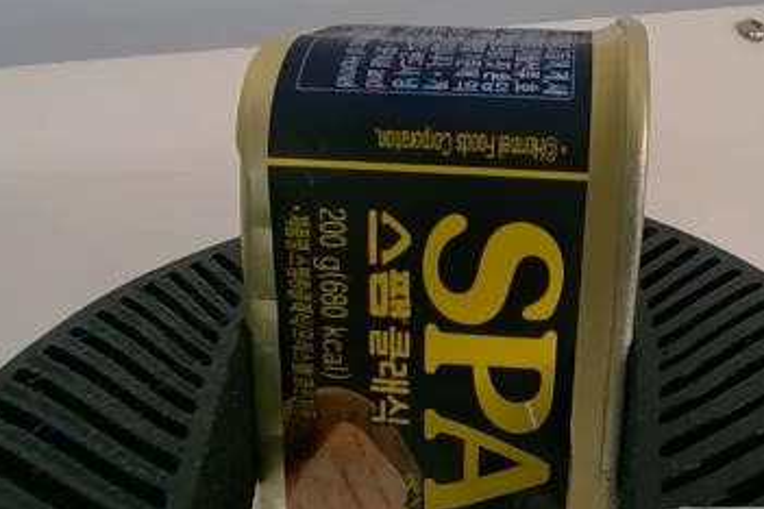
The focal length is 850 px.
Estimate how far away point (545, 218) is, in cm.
9.7
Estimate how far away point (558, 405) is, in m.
0.10
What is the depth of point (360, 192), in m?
0.10
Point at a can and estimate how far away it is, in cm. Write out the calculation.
Position in the image: (445, 190)
Endpoints: (255, 349), (625, 349)
Size in the image = 625 - 255 = 370 px
Actual size ≈ 4.5 cm
Distance from the camera = focal length * actual size / size in the image = 850 * 4.5 / 370 = 10.3 cm
